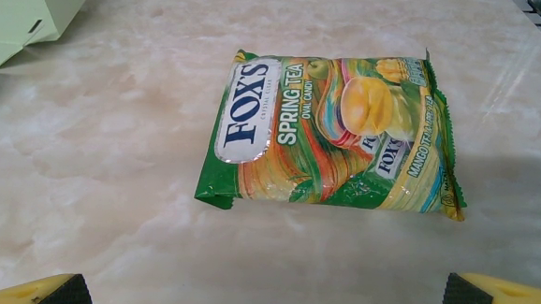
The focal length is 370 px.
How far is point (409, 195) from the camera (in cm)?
19.2
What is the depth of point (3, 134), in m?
0.25
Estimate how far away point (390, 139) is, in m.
0.21
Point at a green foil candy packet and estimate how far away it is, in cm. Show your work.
Position in the image: (332, 136)
Edge pixels: (215, 126), (452, 138)
Size in the image = √((452 - 215)² + (138 - 126)²) = 237 px
Actual size ≈ 14.2 cm
Depth = focal length × actual size / size in the image = 370 × 14.2 / 237 = 22.2 cm
